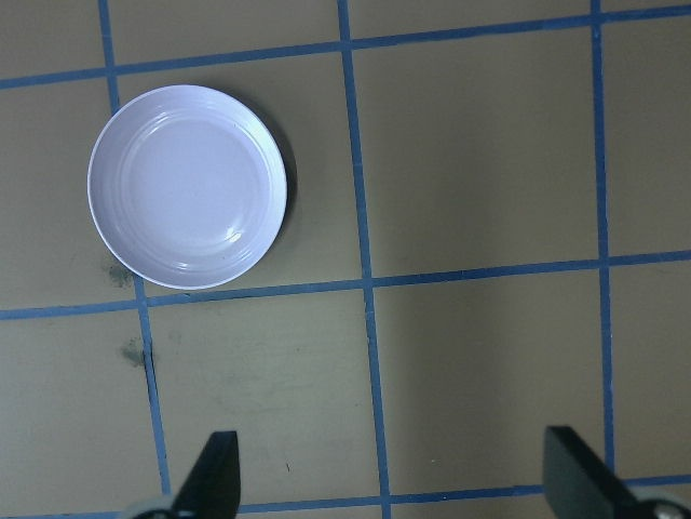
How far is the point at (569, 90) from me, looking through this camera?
About 48.8cm.

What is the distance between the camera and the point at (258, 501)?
Depth: 54.6cm.

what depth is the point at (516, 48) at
It's roughly 48.6cm from the lens.

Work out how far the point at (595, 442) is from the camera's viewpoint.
I'd say 52.4cm.

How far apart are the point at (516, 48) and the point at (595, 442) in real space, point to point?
About 41.2cm, straight-line.

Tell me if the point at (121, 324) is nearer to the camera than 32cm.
no

